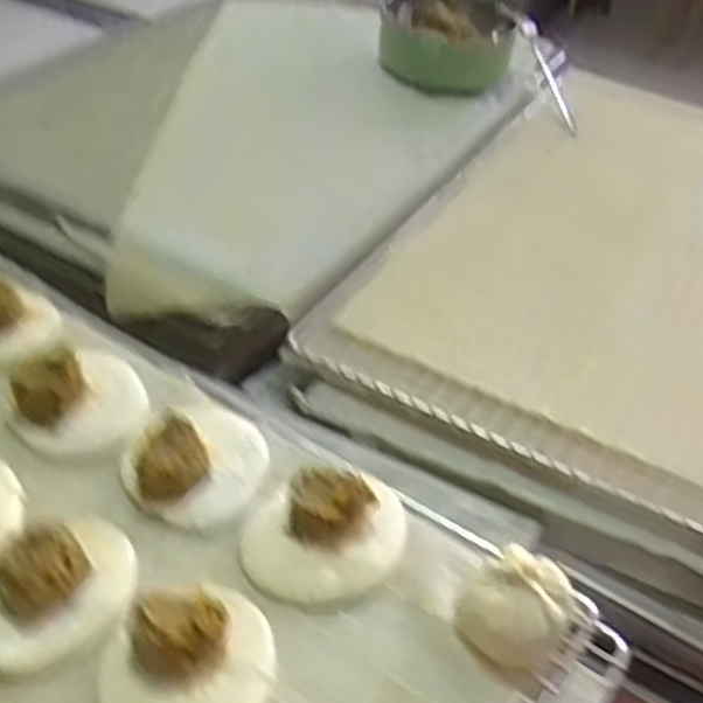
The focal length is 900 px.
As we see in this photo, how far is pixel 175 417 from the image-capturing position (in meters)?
0.53

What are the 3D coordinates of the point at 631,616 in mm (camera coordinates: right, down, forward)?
(166, 157, 537)

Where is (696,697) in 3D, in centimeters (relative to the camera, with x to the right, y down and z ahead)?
(20.7, 20.8, 54.2)

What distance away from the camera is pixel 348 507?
0.49 meters

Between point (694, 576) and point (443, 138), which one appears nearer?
point (694, 576)

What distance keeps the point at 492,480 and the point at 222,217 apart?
31.2 cm

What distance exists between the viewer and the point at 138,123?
823 millimetres

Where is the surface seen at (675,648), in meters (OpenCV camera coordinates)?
(0.191, 0.175, 0.531)

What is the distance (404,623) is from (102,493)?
0.616ft

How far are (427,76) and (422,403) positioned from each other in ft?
1.52

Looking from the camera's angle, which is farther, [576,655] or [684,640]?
[684,640]

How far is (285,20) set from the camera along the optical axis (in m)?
1.06

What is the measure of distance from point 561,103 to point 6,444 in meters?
0.65

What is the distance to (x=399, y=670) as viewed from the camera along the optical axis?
1.497ft

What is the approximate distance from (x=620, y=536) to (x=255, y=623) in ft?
0.75

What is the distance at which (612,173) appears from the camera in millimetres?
852

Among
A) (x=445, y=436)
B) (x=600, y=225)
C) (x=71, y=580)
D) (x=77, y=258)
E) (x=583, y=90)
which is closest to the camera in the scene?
(x=71, y=580)

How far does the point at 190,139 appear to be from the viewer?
2.623 feet

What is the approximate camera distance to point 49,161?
0.74m

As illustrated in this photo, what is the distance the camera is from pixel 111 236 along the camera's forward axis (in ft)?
2.29

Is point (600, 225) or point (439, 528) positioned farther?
point (600, 225)

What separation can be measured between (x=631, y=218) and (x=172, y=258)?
39.6 cm

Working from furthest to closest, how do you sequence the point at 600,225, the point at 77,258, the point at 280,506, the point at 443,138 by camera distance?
the point at 443,138
the point at 600,225
the point at 77,258
the point at 280,506
